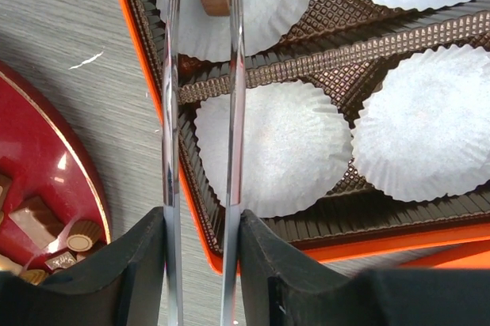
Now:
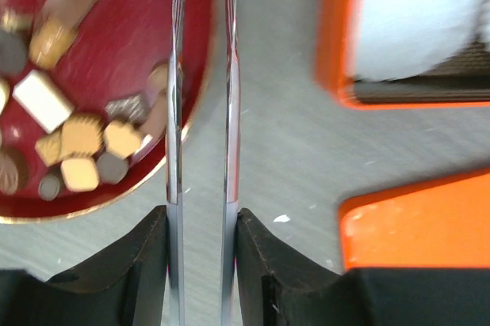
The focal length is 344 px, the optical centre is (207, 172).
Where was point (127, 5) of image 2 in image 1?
[34, 184]
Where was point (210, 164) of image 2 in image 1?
hidden
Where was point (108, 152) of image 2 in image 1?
hidden
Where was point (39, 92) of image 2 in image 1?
out of view
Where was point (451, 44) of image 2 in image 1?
[332, 174]
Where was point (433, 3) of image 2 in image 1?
[303, 139]
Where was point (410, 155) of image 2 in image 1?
hidden
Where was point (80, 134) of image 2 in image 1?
hidden
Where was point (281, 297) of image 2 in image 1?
on the gripper
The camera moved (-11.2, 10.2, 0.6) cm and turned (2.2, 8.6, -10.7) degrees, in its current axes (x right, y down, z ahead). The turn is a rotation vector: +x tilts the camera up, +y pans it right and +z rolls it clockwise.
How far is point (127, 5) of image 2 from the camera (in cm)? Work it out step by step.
Match in image 1: (34, 184)
Lens distortion: small
Without the rotation = (34, 184) rotated by (-2.2, -8.6, 10.7) degrees = (-37, 158)
Shift in x = -37 − 127 = -164 px
Pixels from centre = -37 − 207 = -244 px
Depth = (focal length × move right − pixels from centre × move ahead) ÷ shift = (344 × (-11.2) − (-244) × 0.6) ÷ (-164) = (-3852.8 − (-146.4)) ÷ (-164) = -3706.4 ÷ (-164) = 22.6 cm
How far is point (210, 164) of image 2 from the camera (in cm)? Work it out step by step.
Match in image 1: hidden, so can't triangulate
Depth by eye ≈ 27.3 cm
